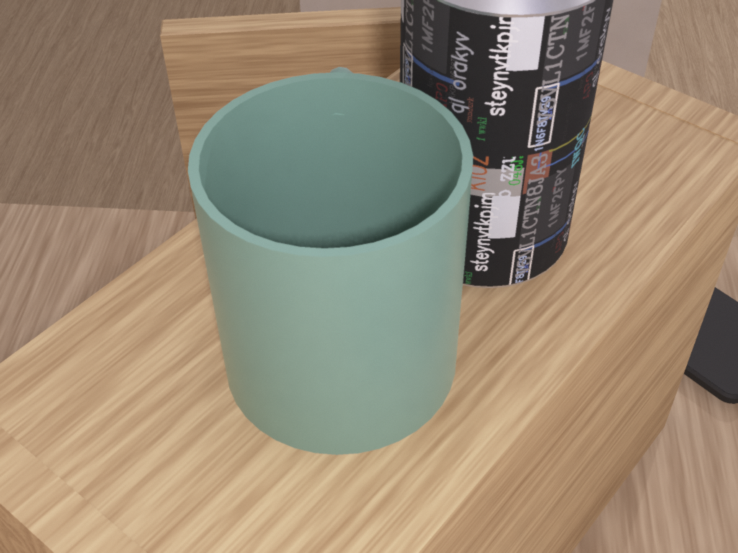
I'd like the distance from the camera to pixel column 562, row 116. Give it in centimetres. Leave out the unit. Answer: 30.9
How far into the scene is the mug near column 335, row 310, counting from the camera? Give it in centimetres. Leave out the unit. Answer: 26.5
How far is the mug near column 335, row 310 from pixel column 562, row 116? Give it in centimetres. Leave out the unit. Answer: 10.2
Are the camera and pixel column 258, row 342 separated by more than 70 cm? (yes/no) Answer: no
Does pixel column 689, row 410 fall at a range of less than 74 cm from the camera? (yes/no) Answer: yes
